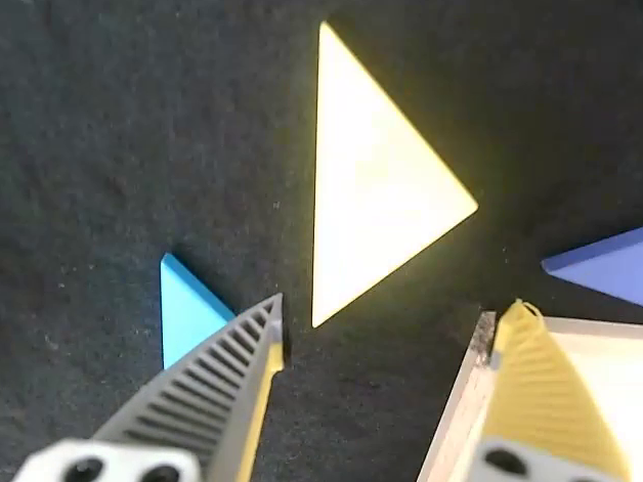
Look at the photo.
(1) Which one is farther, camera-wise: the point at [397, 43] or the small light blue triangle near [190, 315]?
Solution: the small light blue triangle near [190, 315]
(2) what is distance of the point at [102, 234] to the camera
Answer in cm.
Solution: 14.2 cm
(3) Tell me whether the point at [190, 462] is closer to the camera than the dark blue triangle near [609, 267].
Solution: yes
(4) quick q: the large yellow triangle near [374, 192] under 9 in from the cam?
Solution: yes
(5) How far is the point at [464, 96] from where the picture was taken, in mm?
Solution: 123 mm
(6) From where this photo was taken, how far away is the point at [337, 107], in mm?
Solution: 122 mm
